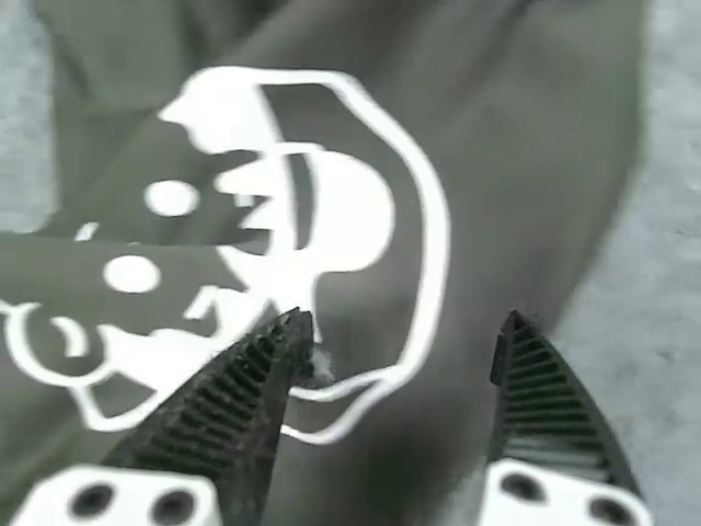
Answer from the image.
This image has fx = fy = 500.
How far is the printed black shirt @ [493, 164] from where the picture was taken, in m? 0.155 metres from the camera.
Find the distance between the surface at [33, 286] and the printed black shirt @ [493, 164]. Use m. About 0.144 metres, straight-line.
Give me the depth of the surface at [33, 286]. Use m. It's about 0.148 metres away.
